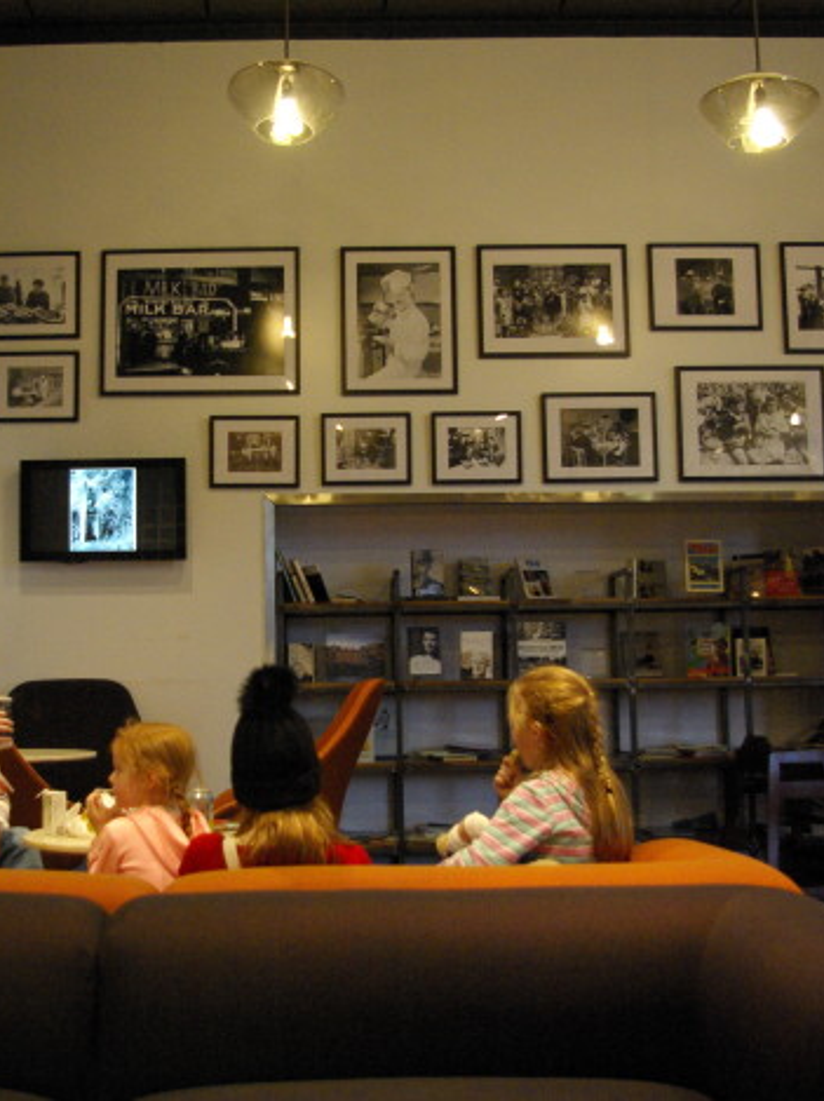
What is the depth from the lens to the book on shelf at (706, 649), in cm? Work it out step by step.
Opposite edges: (710, 621), (710, 678)
Physical span across the line of sight ≈ 30.1 cm
Span in pixels = 678 - 621 = 57 px
Focal length ≈ 1140 px
Depth = focal length * physical span / span in pixels = 1140 * 30.1 / 57 = 602.0 cm
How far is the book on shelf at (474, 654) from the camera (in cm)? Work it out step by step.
Opposite edges: (477, 630), (477, 680)
Physical span across the line of sight ≈ 26.7 cm
Span in pixels = 680 - 630 = 50 px
Depth = focal length * physical span / span in pixels = 1140 * 26.7 / 50 = 608.8 cm
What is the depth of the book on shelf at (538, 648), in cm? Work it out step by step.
Opposite edges: (514, 645), (567, 645)
Physical span across the line of sight ≈ 28.4 cm
Span in pixels = 567 - 514 = 53 px
Depth = focal length * physical span / span in pixels = 1140 * 28.4 / 53 = 610.9 cm
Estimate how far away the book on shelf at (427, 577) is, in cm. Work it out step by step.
Opposite edges: (427, 548), (427, 599)
Physical span across the line of sight ≈ 26.9 cm
Span in pixels = 599 - 548 = 51 px
Depth = focal length * physical span / span in pixels = 1140 * 26.9 / 51 = 601.3 cm
